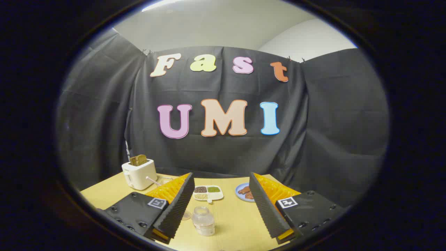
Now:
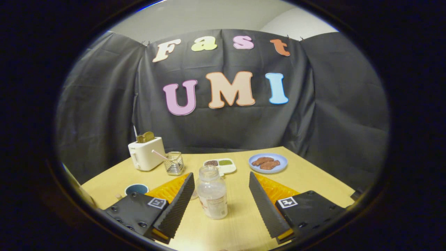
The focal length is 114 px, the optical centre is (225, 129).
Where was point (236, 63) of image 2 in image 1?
[232, 90]
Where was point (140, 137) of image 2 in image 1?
[133, 159]
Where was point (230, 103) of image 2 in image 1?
[222, 132]
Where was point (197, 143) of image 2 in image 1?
[187, 166]
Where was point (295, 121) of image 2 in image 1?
[284, 150]
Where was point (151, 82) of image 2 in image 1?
[146, 98]
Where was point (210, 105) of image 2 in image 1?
[202, 133]
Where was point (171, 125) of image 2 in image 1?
[163, 146]
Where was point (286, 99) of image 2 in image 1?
[277, 130]
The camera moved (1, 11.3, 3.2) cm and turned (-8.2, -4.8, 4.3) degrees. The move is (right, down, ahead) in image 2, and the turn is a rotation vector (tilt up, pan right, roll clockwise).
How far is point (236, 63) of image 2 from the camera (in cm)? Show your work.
In image 1: (232, 90)
Lens distortion: too large to triangulate
Depth by eye ≈ 76.6 cm
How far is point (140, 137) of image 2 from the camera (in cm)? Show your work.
In image 1: (133, 159)
Lens distortion: too large to triangulate
Depth by eye ≈ 50.9 cm
